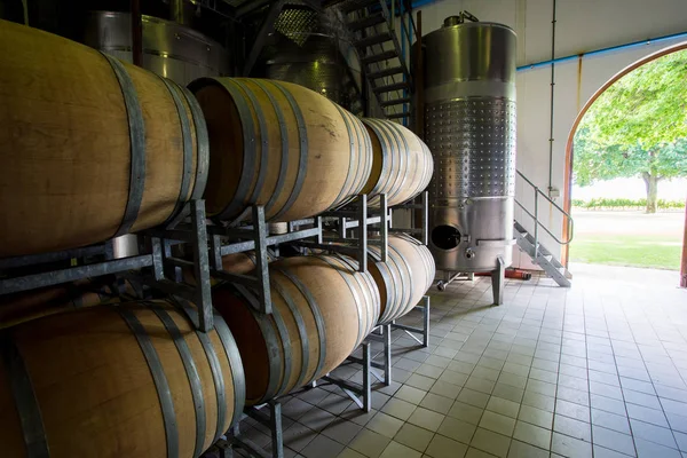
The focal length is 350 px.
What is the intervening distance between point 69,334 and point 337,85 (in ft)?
15.4

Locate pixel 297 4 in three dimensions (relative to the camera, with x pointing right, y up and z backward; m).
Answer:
(-0.66, 3.21, -4.96)

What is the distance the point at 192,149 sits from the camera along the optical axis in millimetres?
1216

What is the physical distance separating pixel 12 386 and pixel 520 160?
23.5ft

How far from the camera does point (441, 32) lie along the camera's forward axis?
4504 millimetres

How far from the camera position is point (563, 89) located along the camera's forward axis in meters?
5.95

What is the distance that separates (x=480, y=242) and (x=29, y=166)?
468cm

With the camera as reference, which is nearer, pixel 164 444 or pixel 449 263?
pixel 164 444

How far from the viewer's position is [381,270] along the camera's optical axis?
2.73m

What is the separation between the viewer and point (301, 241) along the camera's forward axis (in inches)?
110

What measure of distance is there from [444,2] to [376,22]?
2556mm

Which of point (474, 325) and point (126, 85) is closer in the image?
point (126, 85)

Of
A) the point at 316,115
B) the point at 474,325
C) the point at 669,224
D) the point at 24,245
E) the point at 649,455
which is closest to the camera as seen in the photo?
the point at 24,245

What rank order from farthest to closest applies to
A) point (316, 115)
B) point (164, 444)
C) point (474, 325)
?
point (474, 325) > point (316, 115) > point (164, 444)

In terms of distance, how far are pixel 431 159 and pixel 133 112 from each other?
9.66 ft

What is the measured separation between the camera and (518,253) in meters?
6.64

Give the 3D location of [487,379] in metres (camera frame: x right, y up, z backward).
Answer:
(1.28, -1.34, -3.09)

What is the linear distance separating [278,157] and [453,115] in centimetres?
370

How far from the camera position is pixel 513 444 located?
2.30 meters

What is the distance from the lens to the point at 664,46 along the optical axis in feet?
17.0

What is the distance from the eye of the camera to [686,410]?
261 cm

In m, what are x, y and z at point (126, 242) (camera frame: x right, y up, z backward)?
(-2.10, -0.13, -3.36)

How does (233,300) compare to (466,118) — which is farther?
(466,118)
